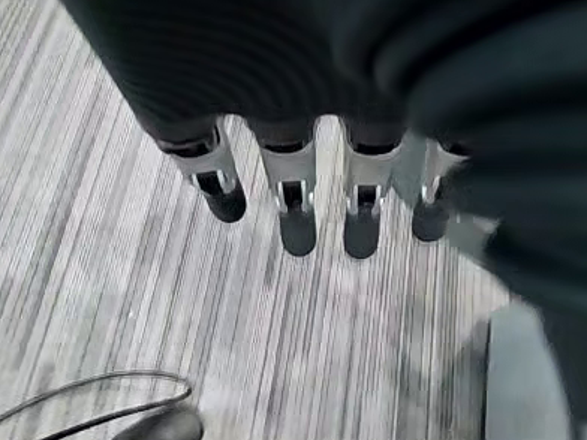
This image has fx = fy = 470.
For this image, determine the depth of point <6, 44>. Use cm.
64.8 cm
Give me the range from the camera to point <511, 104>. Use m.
0.054 m
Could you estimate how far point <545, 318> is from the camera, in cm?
8.7 cm
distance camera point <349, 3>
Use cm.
5.6 cm
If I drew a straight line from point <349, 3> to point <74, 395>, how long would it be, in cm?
54.5 cm
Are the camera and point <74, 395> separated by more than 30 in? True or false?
false
